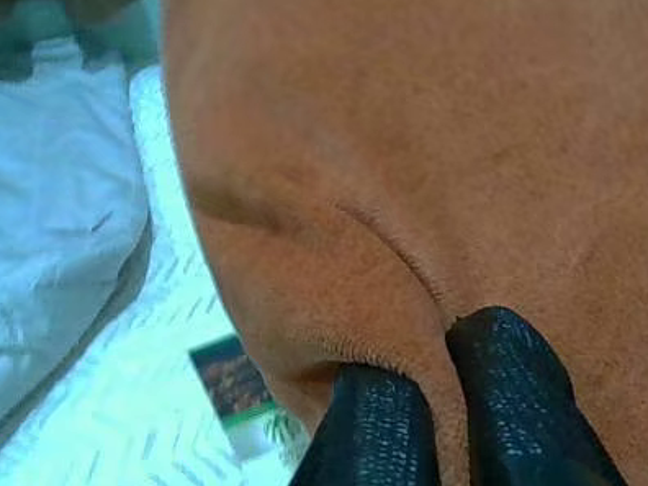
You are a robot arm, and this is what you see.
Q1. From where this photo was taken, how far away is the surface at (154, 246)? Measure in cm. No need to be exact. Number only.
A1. 66

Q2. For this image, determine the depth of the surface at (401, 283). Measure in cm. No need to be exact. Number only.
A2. 9

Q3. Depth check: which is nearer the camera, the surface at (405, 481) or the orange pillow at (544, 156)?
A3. surface at (405, 481)

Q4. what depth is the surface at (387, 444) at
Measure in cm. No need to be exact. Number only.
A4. 6

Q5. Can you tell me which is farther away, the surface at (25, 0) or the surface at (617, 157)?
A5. surface at (25, 0)

